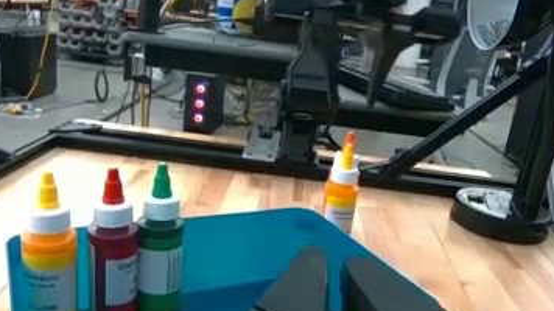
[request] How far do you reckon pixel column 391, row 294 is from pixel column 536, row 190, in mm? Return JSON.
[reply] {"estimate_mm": 706}
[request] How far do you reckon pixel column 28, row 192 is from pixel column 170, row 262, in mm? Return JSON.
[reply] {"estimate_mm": 324}
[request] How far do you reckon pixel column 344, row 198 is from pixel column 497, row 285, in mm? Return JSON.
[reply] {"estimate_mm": 211}
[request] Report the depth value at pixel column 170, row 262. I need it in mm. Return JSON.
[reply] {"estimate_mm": 407}
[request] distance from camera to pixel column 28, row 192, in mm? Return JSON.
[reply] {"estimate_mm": 638}
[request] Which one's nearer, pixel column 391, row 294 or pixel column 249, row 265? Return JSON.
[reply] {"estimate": "pixel column 391, row 294"}
